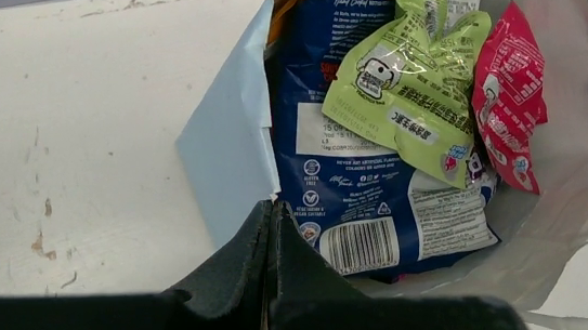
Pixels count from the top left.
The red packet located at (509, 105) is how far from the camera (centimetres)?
23 centimetres.
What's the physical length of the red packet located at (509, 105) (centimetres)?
10 centimetres.
